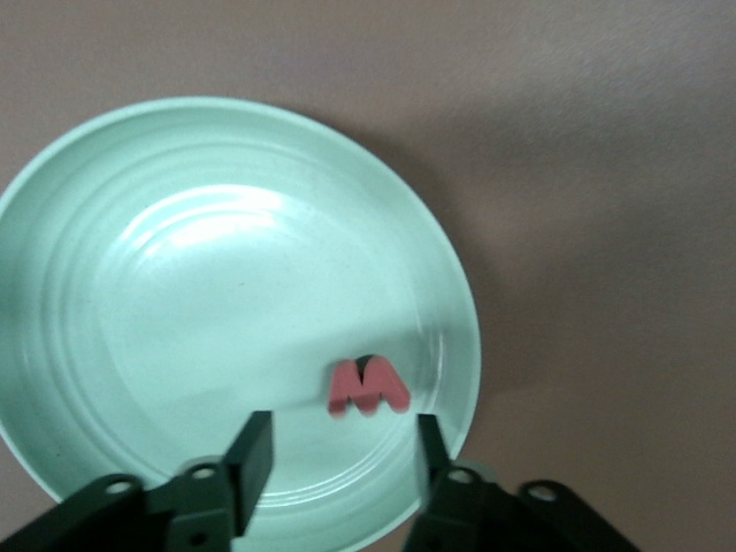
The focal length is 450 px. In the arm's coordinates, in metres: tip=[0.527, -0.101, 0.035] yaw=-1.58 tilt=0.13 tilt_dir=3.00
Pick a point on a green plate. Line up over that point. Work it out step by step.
Green plate: at (69, 206)
Where the gripper would land: (348, 412)
Offset right in the picture ≈ -0.107 m
Offset up in the picture ≈ 0.089 m
Picture right, in the arm's axes = (cos(yaw), sin(yaw)) = (cos(-1.58), sin(-1.58)) = (-0.009, -1.000)
Picture up, in the arm's axes = (-sin(yaw), cos(yaw)) = (1.000, -0.009)
Move = offset right * picture right + offset up * picture up = -0.107 * (-0.009, -1.000) + 0.089 * (1.000, -0.009) = (0.090, 0.106) m
New position = tip + move = (0.527, -0.101) + (0.090, 0.106) = (0.617, 0.005) m
Distance to move = sqrt(0.090^2 + 0.106^2) = 0.139 m
Already lined up (within 0.02 m)? 0.139 >= 0.02, so no
